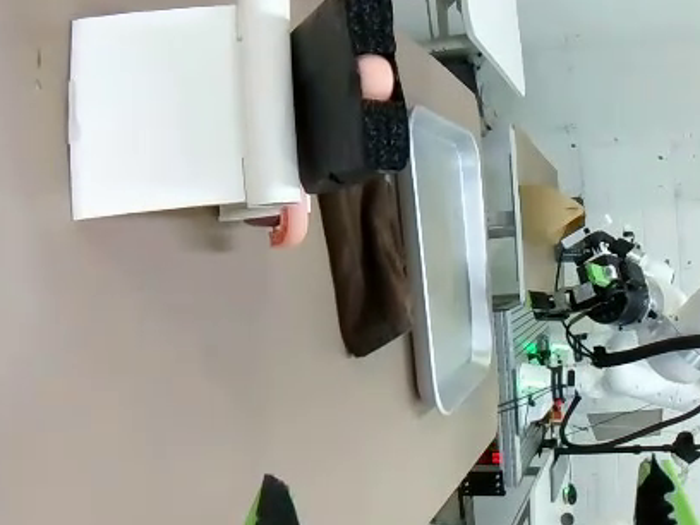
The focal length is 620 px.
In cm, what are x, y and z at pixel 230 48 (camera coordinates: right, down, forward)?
(-6.1, -10.7, 29.7)

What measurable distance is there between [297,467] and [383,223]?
24.2 cm

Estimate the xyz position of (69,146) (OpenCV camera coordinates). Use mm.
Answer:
(-140, -59, 285)

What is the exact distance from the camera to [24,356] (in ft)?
0.829

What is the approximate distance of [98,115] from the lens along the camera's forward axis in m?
0.288

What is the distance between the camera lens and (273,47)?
0.955 feet

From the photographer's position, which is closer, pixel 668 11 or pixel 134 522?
pixel 134 522

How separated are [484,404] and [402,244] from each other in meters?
0.424

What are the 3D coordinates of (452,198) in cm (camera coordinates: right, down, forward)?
(14.5, -9.4, 87.9)

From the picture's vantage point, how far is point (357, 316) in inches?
21.25

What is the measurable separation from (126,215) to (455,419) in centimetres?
61.9

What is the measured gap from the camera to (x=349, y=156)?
10.16 inches

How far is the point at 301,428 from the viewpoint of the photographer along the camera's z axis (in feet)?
1.508

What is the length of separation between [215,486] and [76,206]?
188 millimetres

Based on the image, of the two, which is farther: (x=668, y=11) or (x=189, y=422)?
(x=668, y=11)

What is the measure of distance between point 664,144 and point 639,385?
2473mm

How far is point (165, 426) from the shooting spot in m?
0.330

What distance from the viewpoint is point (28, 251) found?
0.853 ft

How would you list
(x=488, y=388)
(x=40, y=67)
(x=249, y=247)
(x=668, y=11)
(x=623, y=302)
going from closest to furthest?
(x=40, y=67) → (x=249, y=247) → (x=623, y=302) → (x=488, y=388) → (x=668, y=11)

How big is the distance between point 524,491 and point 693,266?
7.667 feet

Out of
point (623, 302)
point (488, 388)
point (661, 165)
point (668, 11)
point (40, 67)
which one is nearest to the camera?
point (40, 67)

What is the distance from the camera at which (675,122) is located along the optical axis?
3.701 meters
